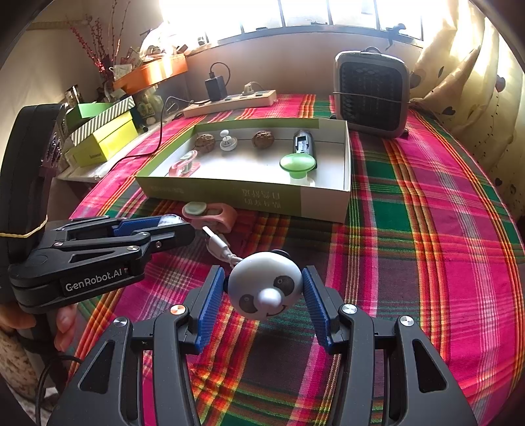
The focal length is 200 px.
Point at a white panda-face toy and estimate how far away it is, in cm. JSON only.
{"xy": [265, 283], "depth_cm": 10.6}
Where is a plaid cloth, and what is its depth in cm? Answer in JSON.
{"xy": [429, 246], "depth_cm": 12.6}
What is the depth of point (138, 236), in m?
0.109
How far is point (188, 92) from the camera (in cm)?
61.4
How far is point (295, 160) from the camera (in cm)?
17.6
